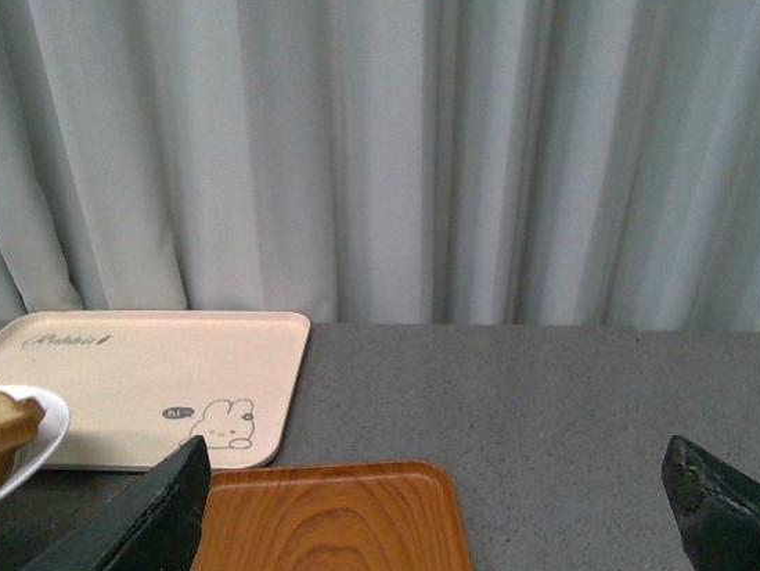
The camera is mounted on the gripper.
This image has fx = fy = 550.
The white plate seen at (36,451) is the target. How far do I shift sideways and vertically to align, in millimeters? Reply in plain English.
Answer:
The offset is 250 mm to the left and 200 mm down.
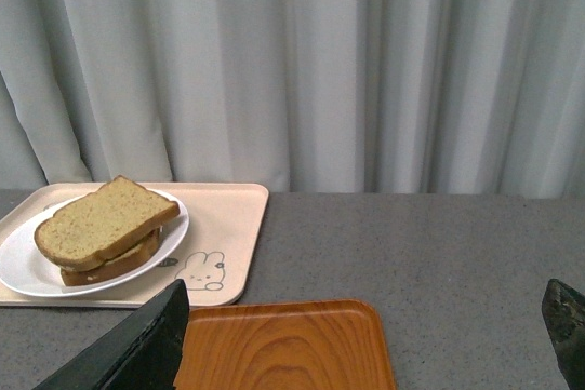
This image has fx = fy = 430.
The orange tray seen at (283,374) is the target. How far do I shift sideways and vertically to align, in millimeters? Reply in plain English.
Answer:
The offset is 44 mm to the left and 282 mm down.
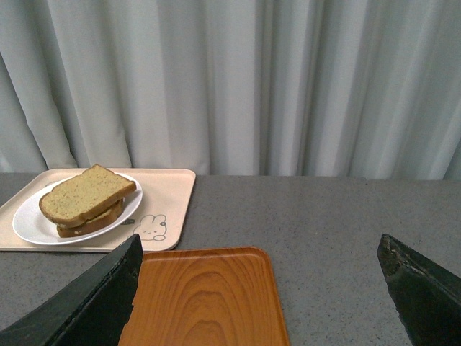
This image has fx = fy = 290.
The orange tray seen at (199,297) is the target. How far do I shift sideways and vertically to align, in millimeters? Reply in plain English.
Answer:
The offset is 53 mm to the left and 281 mm down.
